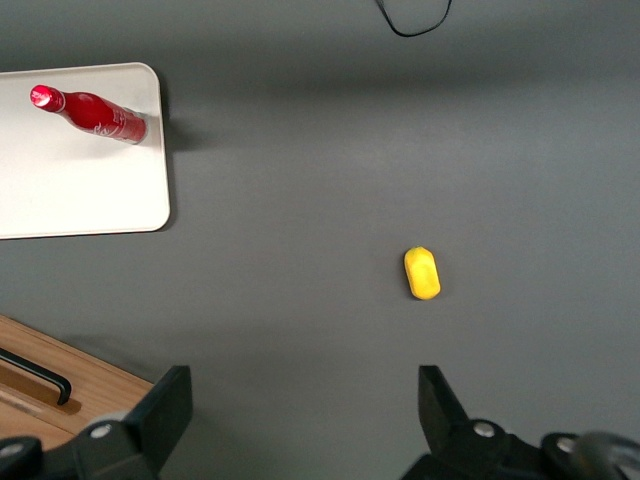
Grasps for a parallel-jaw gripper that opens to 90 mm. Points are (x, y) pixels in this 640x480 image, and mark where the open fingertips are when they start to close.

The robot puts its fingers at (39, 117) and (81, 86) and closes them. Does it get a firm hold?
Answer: Yes

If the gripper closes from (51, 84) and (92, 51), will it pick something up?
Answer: No

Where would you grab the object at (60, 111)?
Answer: [[44, 120], [80, 89]]

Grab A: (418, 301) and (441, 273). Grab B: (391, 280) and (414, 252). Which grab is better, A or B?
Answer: A

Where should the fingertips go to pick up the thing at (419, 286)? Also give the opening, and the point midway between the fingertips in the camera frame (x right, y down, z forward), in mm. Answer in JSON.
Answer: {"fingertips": [[400, 277], [439, 267]], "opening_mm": 62, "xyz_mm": [148, 50, 600]}

